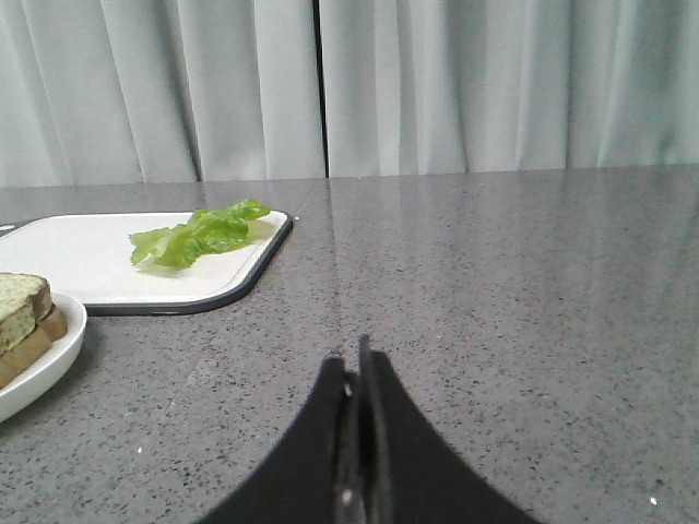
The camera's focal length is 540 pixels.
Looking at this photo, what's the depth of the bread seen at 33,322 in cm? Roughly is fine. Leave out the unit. 34
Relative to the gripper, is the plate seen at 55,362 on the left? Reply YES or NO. YES
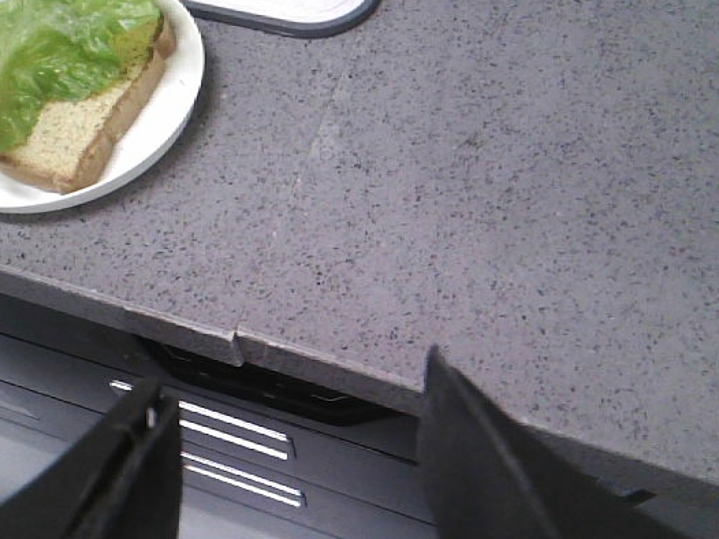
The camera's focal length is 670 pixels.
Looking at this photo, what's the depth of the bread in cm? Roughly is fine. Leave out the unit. 35
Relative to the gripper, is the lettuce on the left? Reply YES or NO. YES
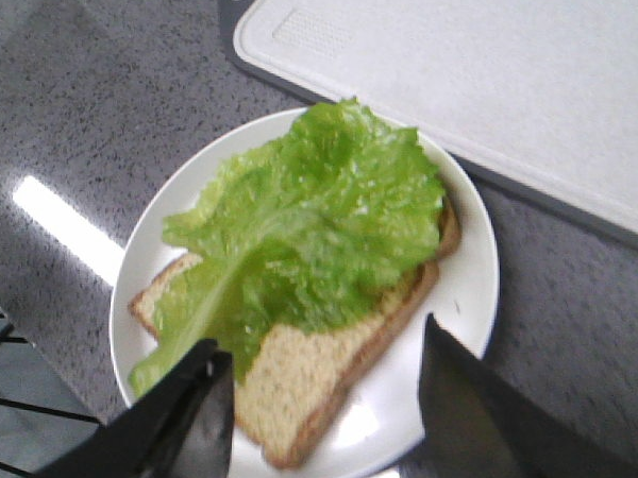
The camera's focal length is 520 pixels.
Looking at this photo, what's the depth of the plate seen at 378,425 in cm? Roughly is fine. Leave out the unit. 21
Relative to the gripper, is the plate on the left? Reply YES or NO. NO
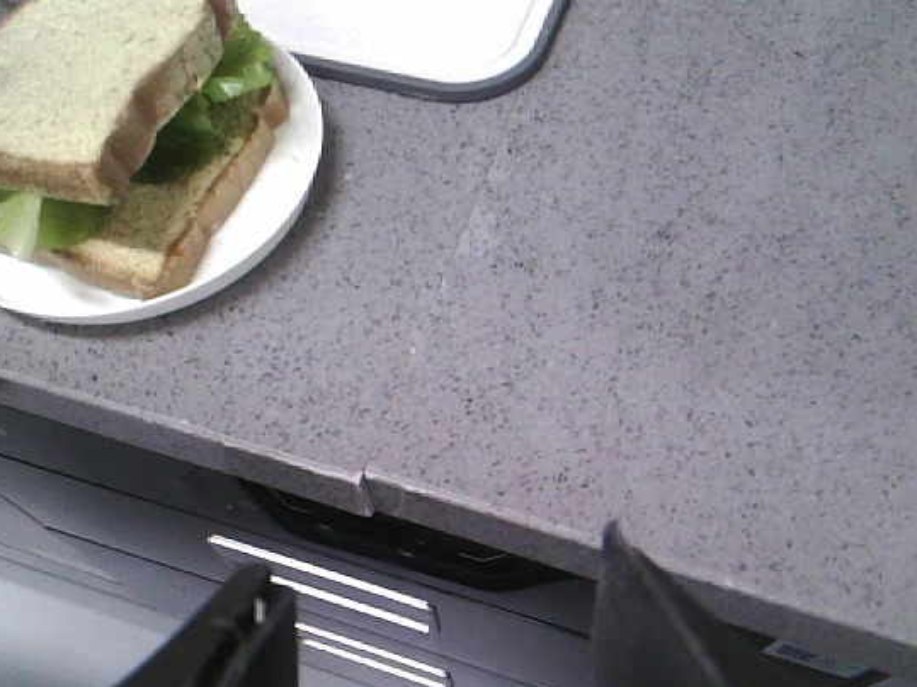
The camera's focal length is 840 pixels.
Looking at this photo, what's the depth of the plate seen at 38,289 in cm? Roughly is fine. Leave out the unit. 36
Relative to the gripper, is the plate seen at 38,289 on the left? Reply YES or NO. YES
